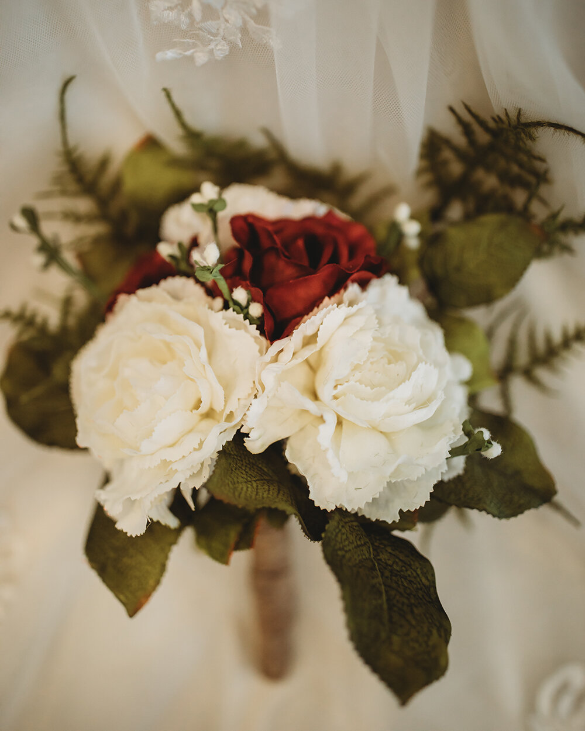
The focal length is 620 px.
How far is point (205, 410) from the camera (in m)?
0.253
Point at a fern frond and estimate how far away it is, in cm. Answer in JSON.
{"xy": [88, 175], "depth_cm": 34.8}
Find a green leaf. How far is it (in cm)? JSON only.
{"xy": [388, 604], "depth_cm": 23.8}
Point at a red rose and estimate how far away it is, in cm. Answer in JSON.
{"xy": [298, 264], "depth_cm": 25.5}
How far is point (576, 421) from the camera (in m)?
0.366
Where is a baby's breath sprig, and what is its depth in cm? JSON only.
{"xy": [477, 443], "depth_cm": 24.2}
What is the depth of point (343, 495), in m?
0.236
